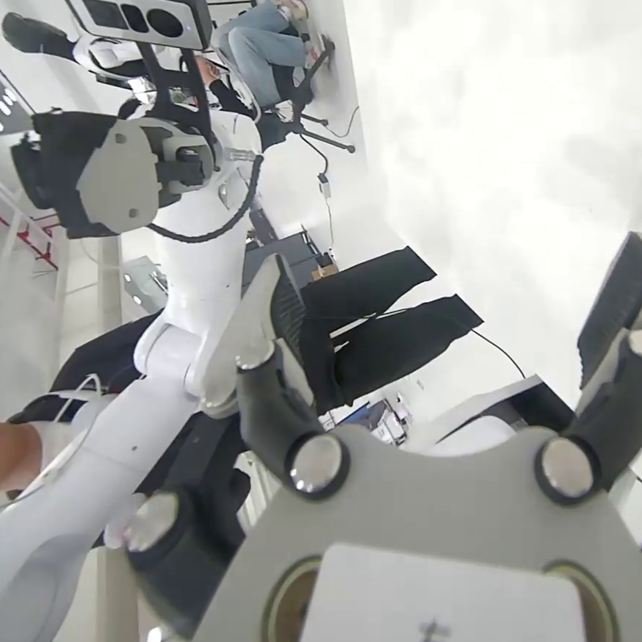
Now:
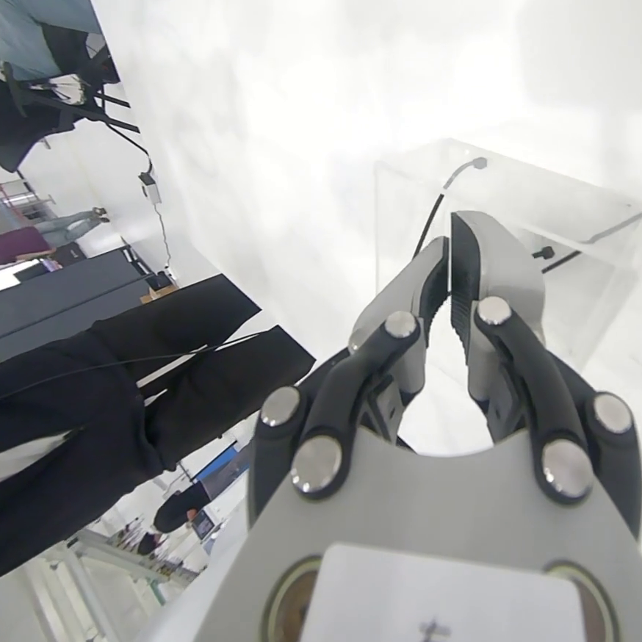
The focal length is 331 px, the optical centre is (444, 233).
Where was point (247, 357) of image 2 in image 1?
[402, 326]
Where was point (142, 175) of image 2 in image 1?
[319, 175]
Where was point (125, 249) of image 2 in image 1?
[303, 233]
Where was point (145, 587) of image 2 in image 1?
hidden
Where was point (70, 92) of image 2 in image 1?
[286, 113]
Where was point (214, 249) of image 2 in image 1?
[406, 225]
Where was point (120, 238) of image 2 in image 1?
[300, 224]
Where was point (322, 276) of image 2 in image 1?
[514, 249]
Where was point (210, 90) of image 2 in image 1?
[437, 93]
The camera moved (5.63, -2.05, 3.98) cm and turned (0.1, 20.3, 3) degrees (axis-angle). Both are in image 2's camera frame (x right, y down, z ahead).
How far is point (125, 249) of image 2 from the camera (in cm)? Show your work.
Match in image 1: (303, 233)
Lens distortion: small
Corrected for the turn = (303, 233) rotated by (-0.1, -20.3, -3) degrees = (132, 247)
Parallax in x = 132 − 125 = 7 px, too small to triangulate
Depth ≈ 414.7 cm
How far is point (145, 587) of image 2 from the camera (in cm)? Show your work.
Match in image 1: hidden, so can't triangulate
Depth ≈ 330.5 cm
